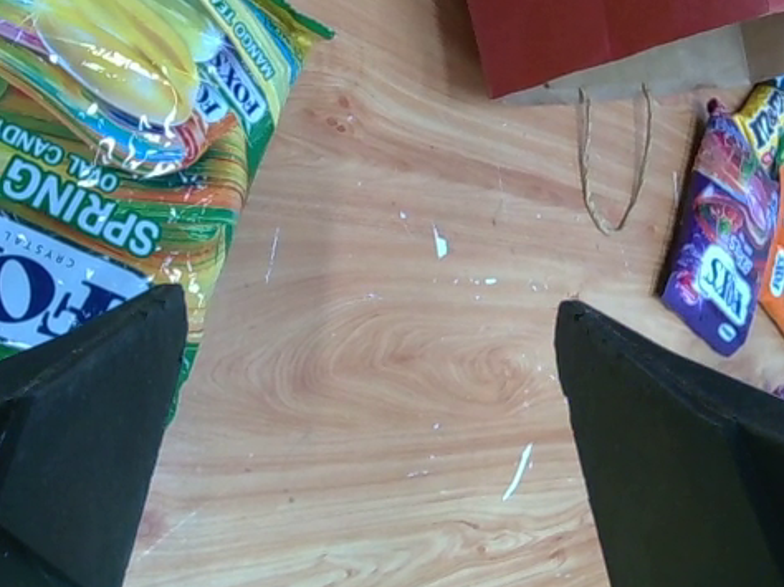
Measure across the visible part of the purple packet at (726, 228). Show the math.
Real size ~ 15.2 cm
Edges: (700, 336), (747, 143)
Apparent size = sqrt((747 - 700)**2 + (336 - 143)**2) = 199 px
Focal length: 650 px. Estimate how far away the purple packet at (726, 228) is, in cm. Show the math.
Distance from the camera = focal length * real size / apparent size = 650 * 15.2 / 199 = 49.6 cm
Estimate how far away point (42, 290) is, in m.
0.184
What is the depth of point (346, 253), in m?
0.276
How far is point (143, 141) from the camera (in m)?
0.191
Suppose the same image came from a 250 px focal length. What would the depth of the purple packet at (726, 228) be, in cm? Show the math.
Distance from the camera = focal length * real size / apparent size = 250 * 15.2 / 199 = 19.1 cm
